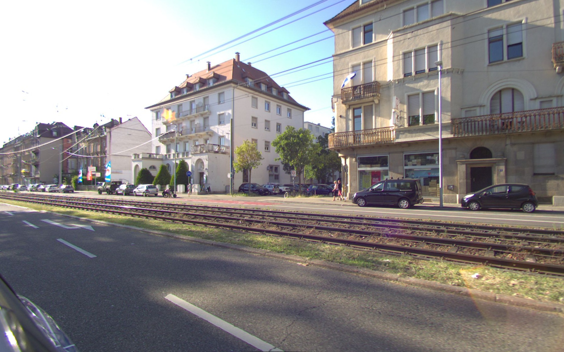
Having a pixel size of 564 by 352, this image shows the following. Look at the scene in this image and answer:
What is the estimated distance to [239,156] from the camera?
3728 cm

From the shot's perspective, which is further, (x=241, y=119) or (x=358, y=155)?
(x=241, y=119)

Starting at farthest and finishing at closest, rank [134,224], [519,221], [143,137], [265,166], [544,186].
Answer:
[143,137] > [265,166] > [544,186] > [519,221] > [134,224]

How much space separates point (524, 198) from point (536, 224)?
601cm

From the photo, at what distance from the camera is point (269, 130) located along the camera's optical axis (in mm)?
50446

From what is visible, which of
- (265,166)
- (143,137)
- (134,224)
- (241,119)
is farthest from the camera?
(143,137)

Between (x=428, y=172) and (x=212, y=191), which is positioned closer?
(x=428, y=172)

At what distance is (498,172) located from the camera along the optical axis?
18.7 m

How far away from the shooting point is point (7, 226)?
1041 cm

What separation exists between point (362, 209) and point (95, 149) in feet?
253

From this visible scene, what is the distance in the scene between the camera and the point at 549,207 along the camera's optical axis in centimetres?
1623

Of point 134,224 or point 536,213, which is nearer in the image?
point 134,224

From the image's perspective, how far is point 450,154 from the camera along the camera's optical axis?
20.5m

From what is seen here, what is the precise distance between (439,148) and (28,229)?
75.7ft

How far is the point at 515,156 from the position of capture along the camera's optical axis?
1840cm

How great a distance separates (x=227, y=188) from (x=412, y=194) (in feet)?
96.3

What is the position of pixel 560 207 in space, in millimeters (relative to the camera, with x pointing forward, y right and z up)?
(16307, 15742, -1755)

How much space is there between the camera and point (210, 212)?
1471 centimetres

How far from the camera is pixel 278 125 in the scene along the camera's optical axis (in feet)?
173

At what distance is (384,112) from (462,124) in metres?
5.50

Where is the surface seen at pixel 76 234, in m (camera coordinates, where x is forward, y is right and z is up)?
(8.50, -5.82, -1.67)

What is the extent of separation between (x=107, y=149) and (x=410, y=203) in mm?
72642

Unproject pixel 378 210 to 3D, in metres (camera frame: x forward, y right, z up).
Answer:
(16.46, 5.66, -1.94)
